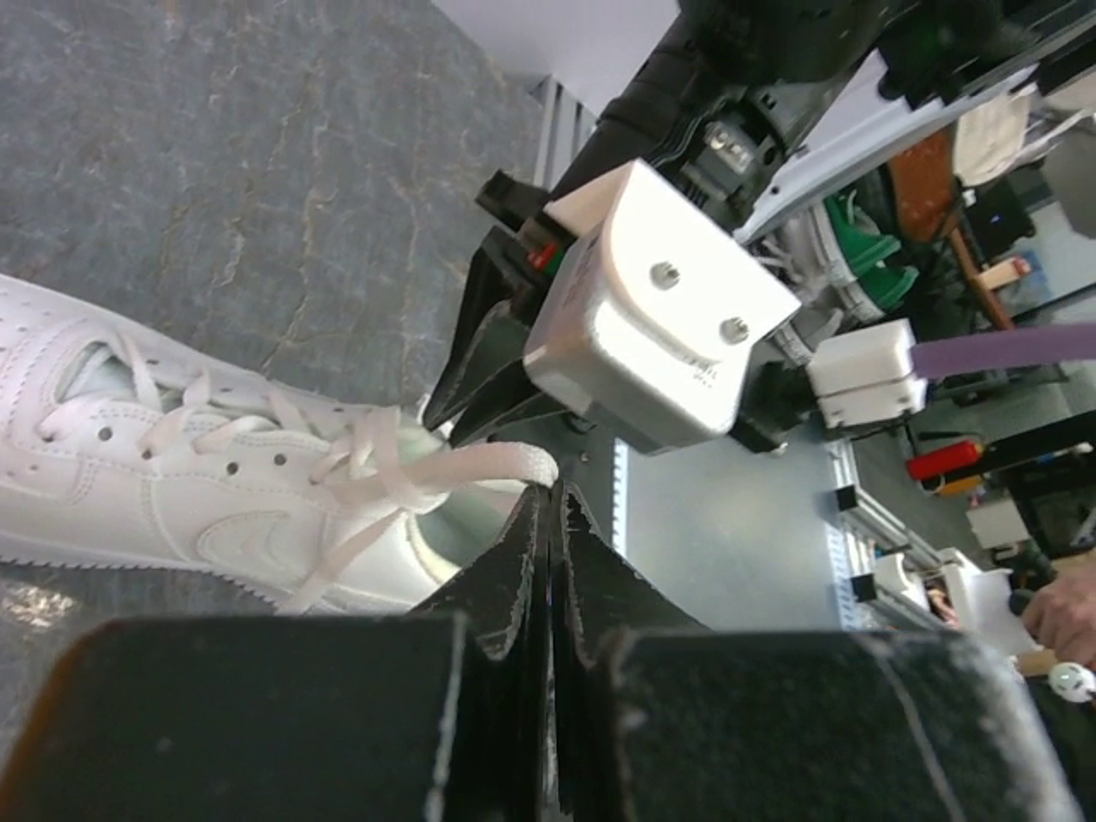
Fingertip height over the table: 20.5 cm
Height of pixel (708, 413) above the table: 24.3 cm
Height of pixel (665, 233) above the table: 25.0 cm
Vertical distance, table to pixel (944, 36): 30.4 cm
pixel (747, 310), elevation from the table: 25.4 cm
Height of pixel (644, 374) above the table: 24.0 cm
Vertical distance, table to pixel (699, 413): 24.3 cm
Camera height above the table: 30.5 cm
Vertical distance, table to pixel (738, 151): 24.8 cm
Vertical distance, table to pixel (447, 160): 0.0 cm
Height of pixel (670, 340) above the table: 24.5 cm
